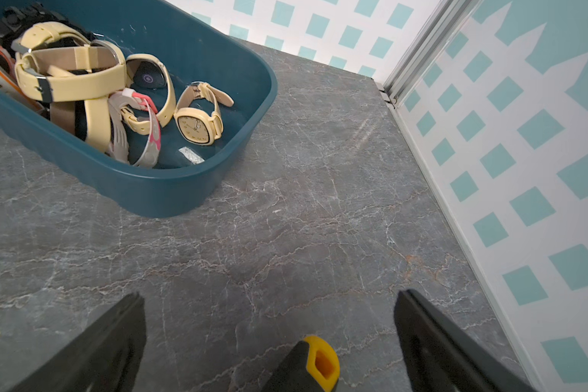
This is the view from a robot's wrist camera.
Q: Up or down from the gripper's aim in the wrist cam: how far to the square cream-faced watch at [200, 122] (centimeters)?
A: Up by 2.4 centimetres
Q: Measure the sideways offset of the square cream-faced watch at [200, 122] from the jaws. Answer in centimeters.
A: Left by 6.0 centimetres
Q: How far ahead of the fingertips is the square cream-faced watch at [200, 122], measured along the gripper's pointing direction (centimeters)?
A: Around 14.4 centimetres
